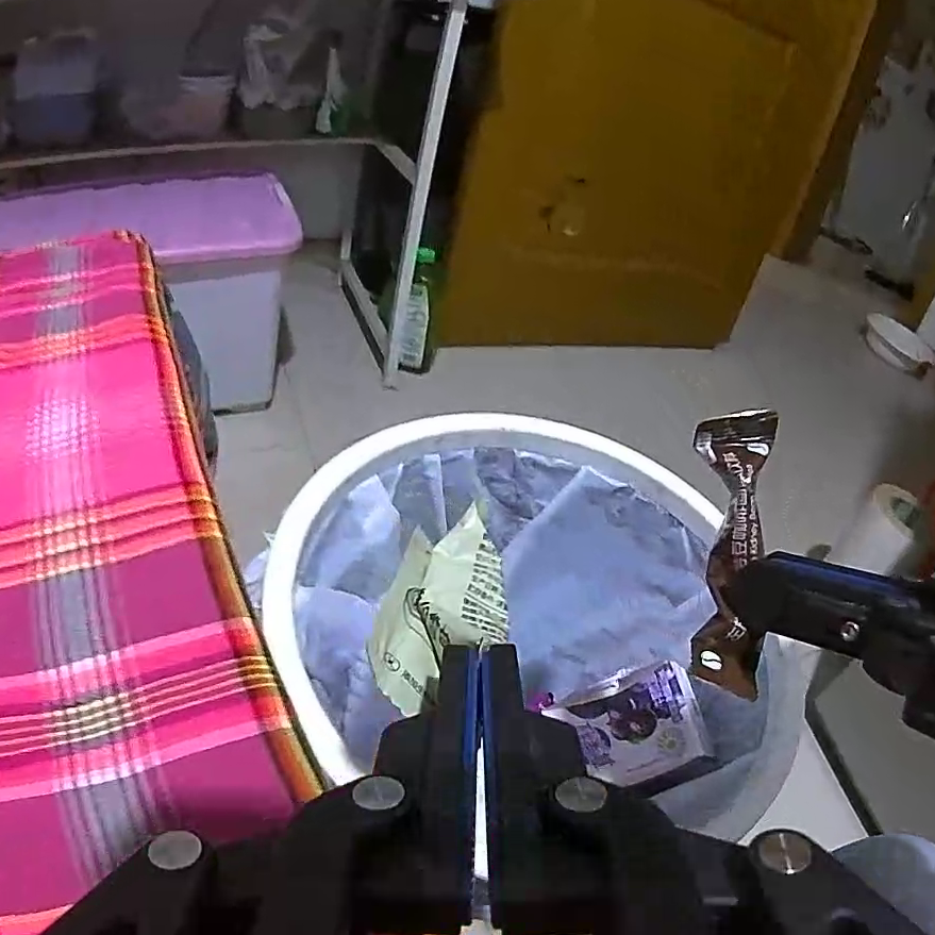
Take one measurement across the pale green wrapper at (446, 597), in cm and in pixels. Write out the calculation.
Real size ≈ 3.9 cm
Edges: (367, 659), (499, 557)
Size in the image = √((499 − 367)² + (659 − 557)²) = 167 px
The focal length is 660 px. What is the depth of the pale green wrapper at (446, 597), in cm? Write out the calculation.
Depth = focal length × real size ÷ size in the image = 660 × 3.9 ÷ 167 = 15.4 cm
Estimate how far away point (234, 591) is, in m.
0.207
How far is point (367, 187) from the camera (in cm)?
122.7
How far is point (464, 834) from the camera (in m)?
0.074
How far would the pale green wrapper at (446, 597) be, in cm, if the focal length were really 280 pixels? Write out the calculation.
Depth = focal length × real size ÷ size in the image = 280 × 3.9 ÷ 167 = 6.5 cm
